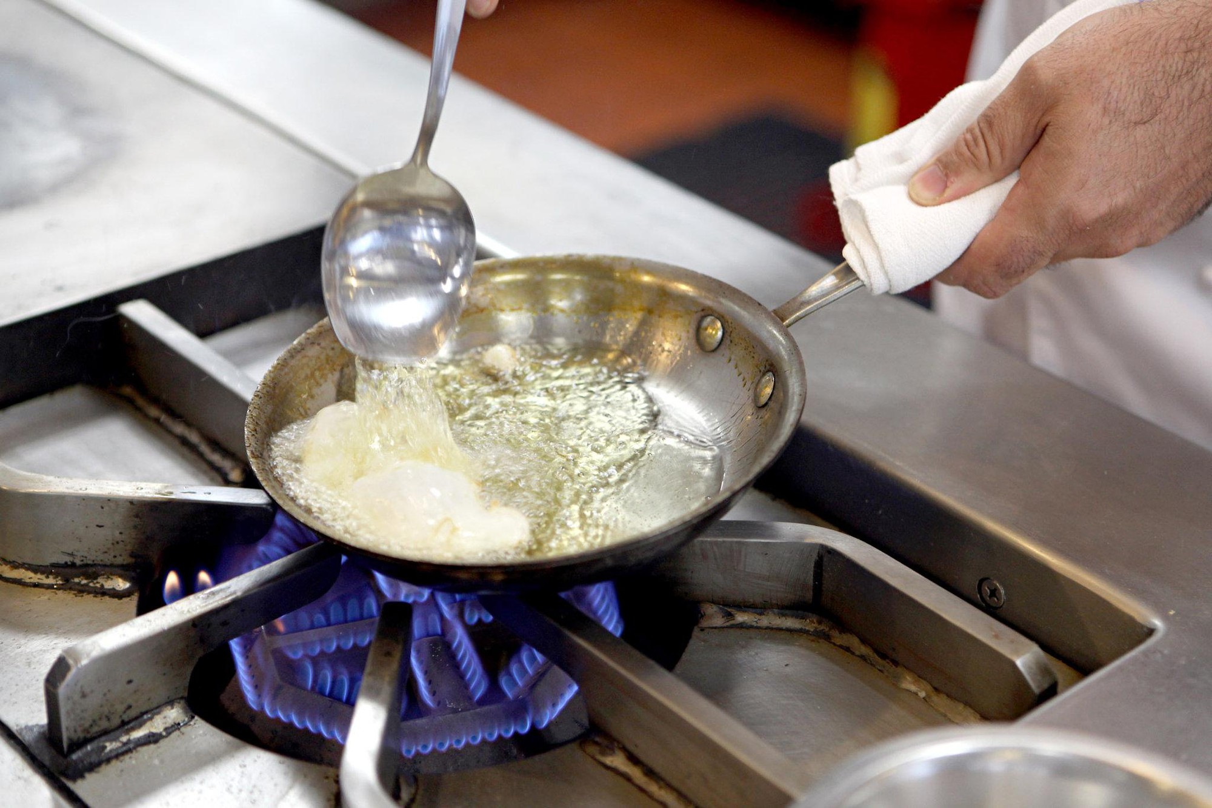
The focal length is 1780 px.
> Determine the length of the gas stove burner at (442, 661). Use inches. Tell me briefly.
Roughly 6 inches.
> Estimate the distance from the camera to the gas stove burner at (442, 661). Use inches. Tell me briefly.
Its depth is about 26 inches.
> How long is the pan rim at (589, 554) in actual size in inches? Tell me briefly.
Looks like 7 inches.
